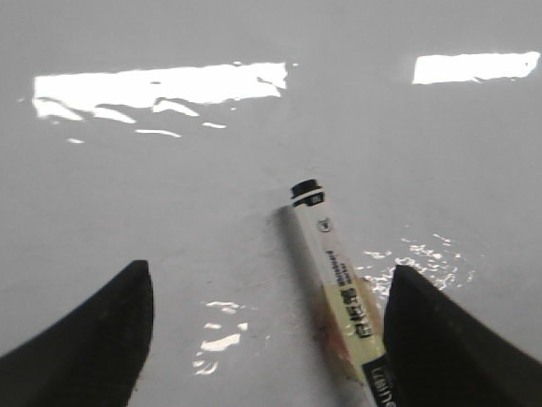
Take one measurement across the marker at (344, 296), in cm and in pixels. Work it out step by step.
Actual size ≈ 2.0 cm
Endpoints: (326, 302), (368, 289)
Size in pixels = sqrt((368 - 326)^2 + (302 - 289)^2) = 44 px
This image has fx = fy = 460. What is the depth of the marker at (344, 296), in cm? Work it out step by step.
Depth = focal length * actual size / size in pixels = 460 * 2.0 / 44 = 20.9 cm
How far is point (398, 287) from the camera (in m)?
0.106
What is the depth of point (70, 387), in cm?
6.9
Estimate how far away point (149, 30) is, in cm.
22.0
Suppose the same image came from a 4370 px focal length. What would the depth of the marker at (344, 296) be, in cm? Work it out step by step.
Depth = focal length * actual size / size in pixels = 4370 * 2.0 / 44 = 198.6 cm
